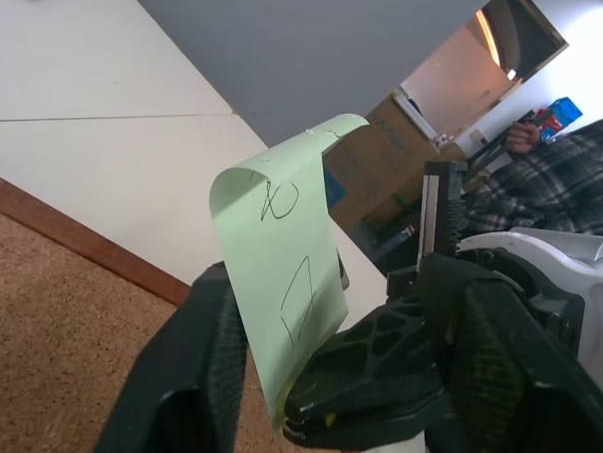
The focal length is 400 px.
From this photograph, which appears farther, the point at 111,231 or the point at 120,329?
the point at 111,231

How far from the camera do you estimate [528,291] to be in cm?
13.0

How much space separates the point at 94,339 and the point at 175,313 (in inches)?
4.80

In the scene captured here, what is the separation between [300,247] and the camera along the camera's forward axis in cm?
9.8

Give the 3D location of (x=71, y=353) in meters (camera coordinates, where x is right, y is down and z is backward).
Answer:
(-0.094, 0.052, -0.157)

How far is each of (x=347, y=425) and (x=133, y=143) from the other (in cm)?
29.2

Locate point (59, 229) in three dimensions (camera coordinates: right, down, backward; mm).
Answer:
(-119, 2, -191)

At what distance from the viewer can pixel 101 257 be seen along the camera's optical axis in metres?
0.199

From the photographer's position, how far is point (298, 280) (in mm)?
97

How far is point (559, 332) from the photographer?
0.381 feet

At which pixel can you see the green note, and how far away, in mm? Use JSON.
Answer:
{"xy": [283, 290], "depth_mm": 89}

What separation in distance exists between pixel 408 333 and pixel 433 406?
0.056 ft

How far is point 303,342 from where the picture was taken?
0.101 m

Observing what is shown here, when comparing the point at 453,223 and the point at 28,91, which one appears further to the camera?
the point at 28,91

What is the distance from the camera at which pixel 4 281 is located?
15.7cm

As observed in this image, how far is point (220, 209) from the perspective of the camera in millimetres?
71

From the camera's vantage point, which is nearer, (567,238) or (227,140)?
(567,238)

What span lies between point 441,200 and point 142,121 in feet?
0.965
